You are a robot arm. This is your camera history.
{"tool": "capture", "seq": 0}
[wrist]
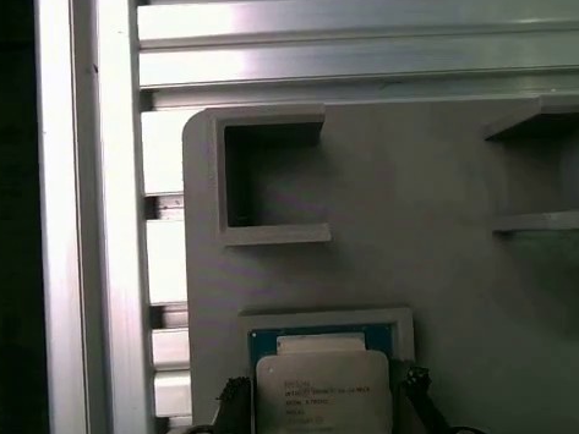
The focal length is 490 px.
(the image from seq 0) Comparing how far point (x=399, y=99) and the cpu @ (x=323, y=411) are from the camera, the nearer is the cpu @ (x=323, y=411).
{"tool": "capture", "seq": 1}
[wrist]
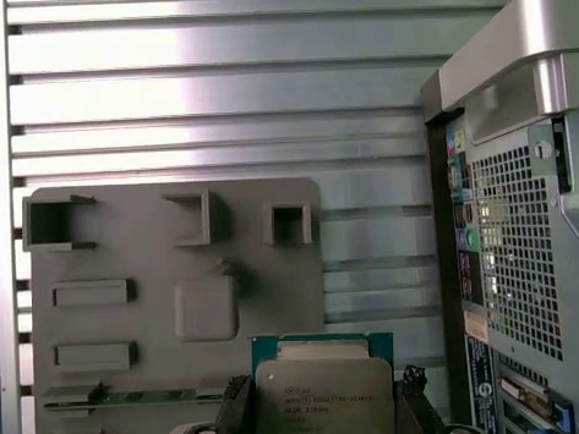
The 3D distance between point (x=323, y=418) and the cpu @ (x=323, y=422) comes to 1 mm.
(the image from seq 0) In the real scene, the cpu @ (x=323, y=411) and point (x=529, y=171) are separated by 110 mm, point to point.
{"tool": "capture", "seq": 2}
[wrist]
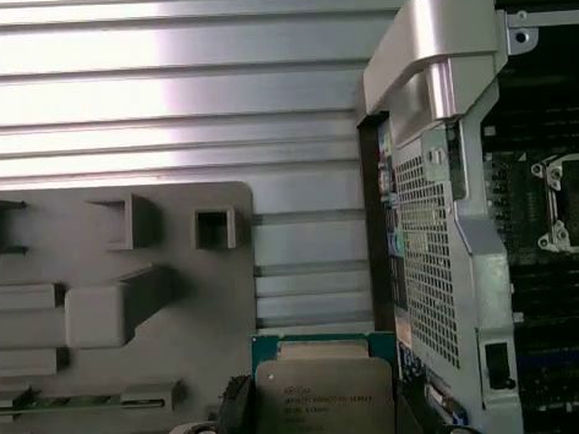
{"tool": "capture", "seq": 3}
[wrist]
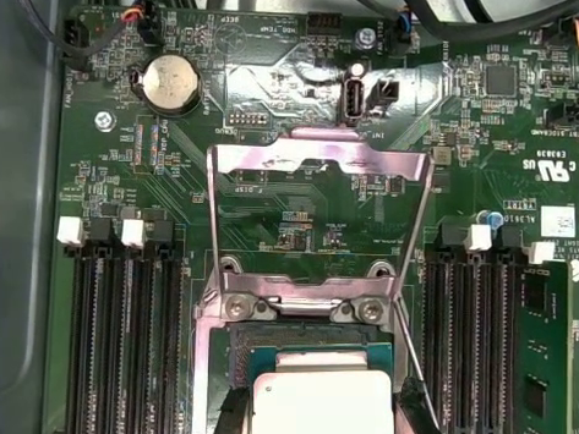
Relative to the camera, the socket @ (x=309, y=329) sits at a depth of 169 mm.
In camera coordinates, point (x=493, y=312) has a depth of 173 mm.
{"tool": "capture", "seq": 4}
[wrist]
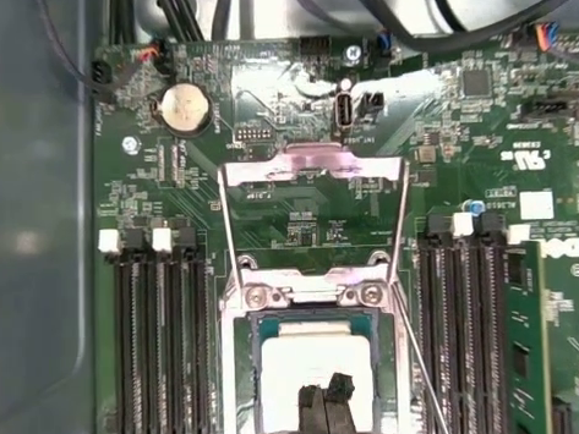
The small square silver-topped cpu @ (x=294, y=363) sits 194 mm from the camera.
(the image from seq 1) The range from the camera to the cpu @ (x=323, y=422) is 151 mm.
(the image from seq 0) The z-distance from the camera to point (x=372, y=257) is 172 mm.
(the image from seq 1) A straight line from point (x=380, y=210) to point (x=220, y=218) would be 123 mm long.
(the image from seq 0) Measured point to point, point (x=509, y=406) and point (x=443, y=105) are 110 mm apart.
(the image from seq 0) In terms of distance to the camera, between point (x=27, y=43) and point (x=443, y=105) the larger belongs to point (x=27, y=43).
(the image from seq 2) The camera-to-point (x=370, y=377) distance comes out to 152 mm.
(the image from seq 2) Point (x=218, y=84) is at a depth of 376 mm.
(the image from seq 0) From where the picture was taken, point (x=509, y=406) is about 171 mm away.
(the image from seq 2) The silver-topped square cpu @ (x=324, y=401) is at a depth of 152 mm.
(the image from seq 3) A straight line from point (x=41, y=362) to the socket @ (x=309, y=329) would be 94 mm long.
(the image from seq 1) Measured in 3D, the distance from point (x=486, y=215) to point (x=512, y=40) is 117 mm.
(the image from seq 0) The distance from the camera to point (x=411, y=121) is 173 mm.
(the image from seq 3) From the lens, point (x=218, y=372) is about 173 mm away.
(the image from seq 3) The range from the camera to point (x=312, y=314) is 171 mm.
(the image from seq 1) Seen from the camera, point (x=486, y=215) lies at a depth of 308 mm.
